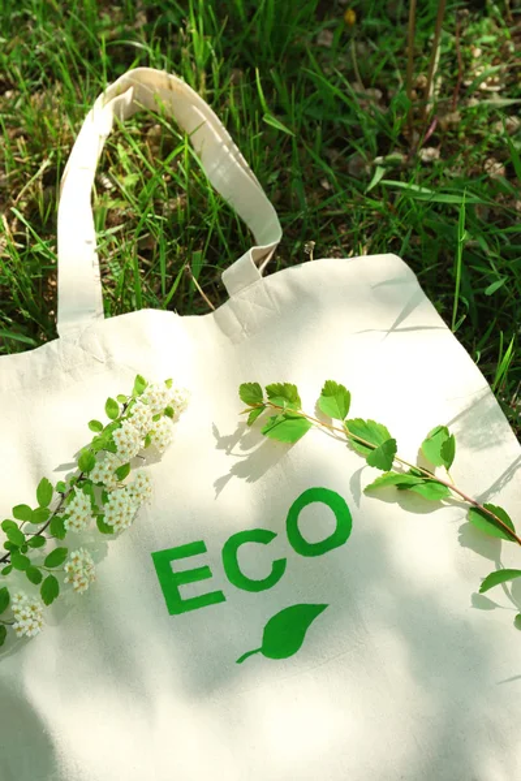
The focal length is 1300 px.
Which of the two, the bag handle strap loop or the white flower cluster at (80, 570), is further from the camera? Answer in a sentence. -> Given the bag handle strap loop and the white flower cluster at (80, 570), the farther one from the lens is the bag handle strap loop.
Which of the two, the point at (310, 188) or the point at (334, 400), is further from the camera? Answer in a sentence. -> Given the point at (310, 188) and the point at (334, 400), the farther one from the lens is the point at (310, 188).
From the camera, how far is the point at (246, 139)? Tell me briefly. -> The point at (246, 139) is at a depth of 1219 mm.
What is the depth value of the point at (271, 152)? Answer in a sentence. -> The distance from the camera to the point at (271, 152) is 1225 mm.
